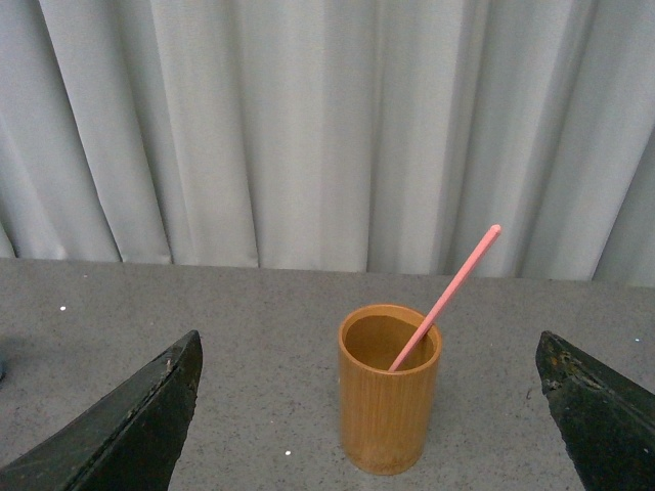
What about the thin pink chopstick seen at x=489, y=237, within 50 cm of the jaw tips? yes
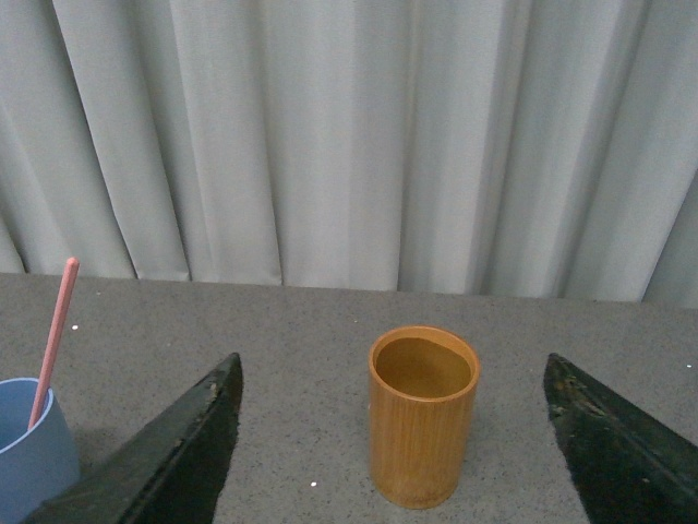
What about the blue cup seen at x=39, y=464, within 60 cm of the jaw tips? yes
